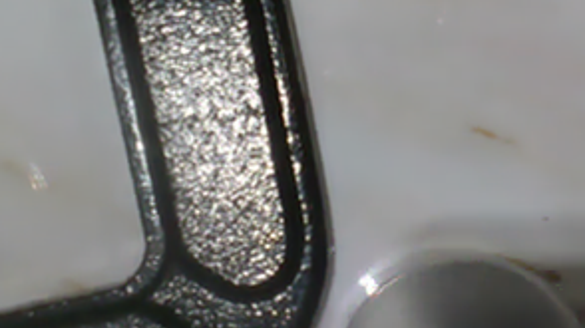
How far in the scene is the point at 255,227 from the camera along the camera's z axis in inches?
8.91

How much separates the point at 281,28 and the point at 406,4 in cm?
3.7

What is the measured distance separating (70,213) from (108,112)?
29 mm

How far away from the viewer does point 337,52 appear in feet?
0.789

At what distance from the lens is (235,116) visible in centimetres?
22.8

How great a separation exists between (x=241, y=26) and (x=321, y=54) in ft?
0.081

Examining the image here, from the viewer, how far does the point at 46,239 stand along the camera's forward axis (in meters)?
0.244

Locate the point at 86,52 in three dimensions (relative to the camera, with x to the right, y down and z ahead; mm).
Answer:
(-55, -30, 245)

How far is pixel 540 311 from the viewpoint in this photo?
8.90 inches

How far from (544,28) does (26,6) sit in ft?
0.456

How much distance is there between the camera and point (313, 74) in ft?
0.788

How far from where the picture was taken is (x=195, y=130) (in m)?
0.228

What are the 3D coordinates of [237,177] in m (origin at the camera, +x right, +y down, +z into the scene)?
(-0.014, 0.004, 0.227)

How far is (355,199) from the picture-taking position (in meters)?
0.240

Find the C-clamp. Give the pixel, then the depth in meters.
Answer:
(201, 150), 0.228 meters
